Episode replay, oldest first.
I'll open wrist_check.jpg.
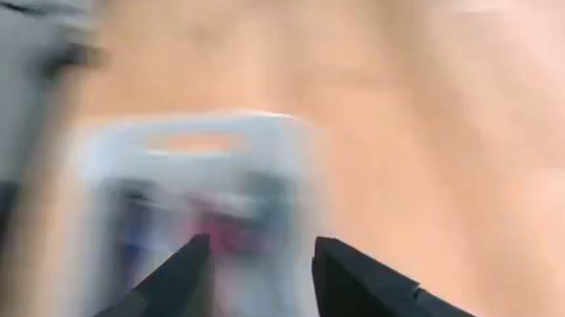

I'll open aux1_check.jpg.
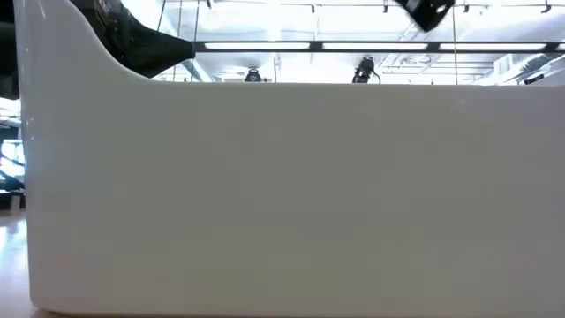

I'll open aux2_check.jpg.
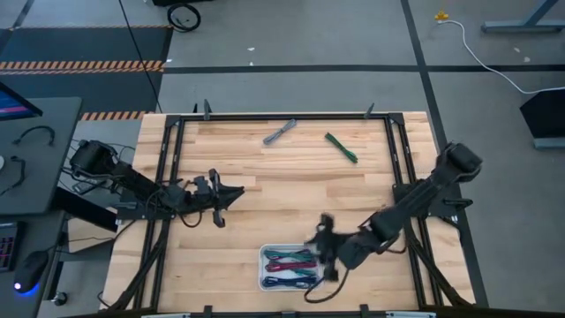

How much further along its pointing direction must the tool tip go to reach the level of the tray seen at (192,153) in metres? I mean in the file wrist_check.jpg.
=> 0.186
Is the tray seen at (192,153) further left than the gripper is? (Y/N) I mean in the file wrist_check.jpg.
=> Y.
